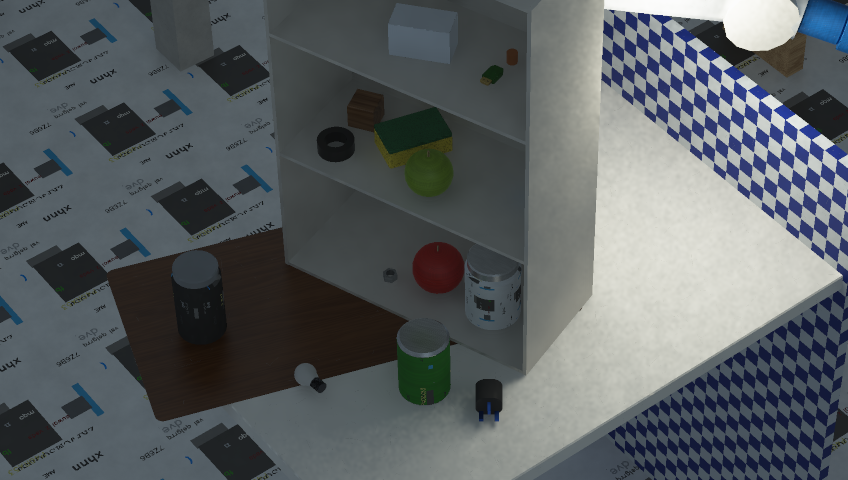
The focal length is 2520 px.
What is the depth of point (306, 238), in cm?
376.8
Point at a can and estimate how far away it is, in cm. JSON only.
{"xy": [423, 361], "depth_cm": 348.2}
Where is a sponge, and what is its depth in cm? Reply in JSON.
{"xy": [412, 136], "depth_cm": 355.4}
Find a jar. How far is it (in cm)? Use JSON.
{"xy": [198, 297], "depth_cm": 356.3}
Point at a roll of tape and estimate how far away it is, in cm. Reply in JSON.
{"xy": [335, 137], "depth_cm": 359.5}
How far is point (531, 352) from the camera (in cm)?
357.0
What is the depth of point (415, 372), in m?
3.50
